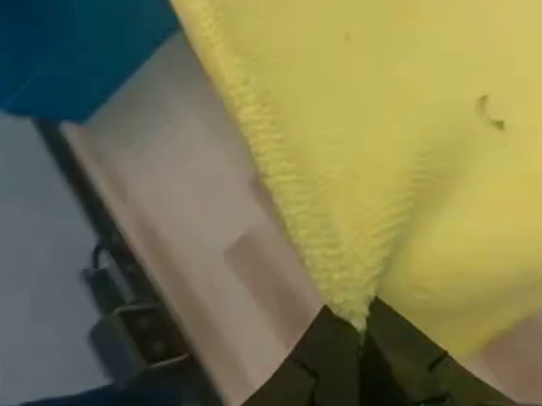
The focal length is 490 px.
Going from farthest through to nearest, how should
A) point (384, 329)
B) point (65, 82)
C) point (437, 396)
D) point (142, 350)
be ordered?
point (65, 82) → point (142, 350) → point (384, 329) → point (437, 396)

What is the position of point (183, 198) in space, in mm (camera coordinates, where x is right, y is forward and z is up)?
(-60, 346, 3)

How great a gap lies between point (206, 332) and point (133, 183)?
0.123 m

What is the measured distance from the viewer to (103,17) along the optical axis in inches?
13.15

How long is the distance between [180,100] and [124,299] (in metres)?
0.144

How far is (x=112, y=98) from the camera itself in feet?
1.268

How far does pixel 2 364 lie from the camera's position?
2.663ft

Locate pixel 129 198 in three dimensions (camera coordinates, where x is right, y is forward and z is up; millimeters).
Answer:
(-103, 367, 3)

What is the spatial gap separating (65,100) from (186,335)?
0.194 meters

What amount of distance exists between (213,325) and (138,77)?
19.2cm

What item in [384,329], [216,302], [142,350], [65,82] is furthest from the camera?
[65,82]

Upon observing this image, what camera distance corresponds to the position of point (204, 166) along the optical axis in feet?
1.120

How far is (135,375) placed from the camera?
28.2 cm

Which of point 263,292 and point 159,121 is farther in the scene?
point 159,121

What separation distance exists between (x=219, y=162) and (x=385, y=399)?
0.908 ft

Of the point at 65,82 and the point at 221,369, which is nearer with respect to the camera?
the point at 221,369

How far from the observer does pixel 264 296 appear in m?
0.309

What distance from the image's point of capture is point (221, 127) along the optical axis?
34.0 centimetres

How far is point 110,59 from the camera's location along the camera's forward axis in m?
0.361

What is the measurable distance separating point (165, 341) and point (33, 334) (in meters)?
0.581

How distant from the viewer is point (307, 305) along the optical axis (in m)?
0.296

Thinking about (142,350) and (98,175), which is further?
(98,175)

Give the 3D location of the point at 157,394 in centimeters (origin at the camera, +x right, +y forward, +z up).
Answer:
(-7.1, 30.6, -12.0)
